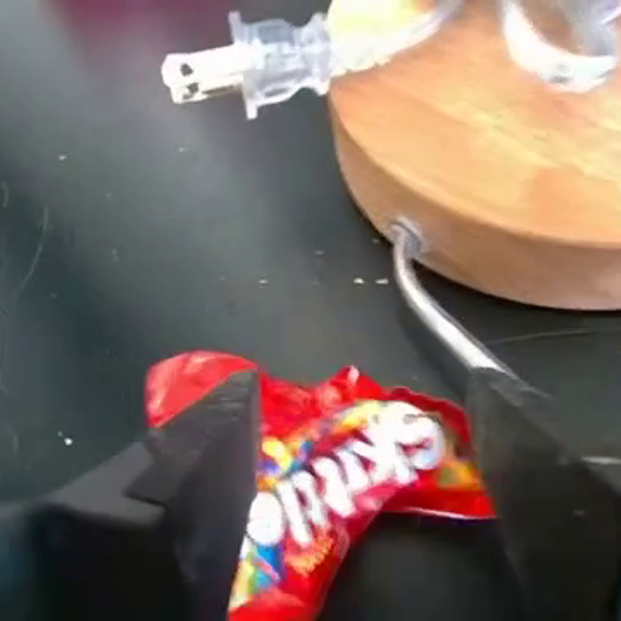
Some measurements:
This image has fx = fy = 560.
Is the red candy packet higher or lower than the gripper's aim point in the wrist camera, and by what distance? down by 1.1 cm
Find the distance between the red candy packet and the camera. approx. 11.5 cm
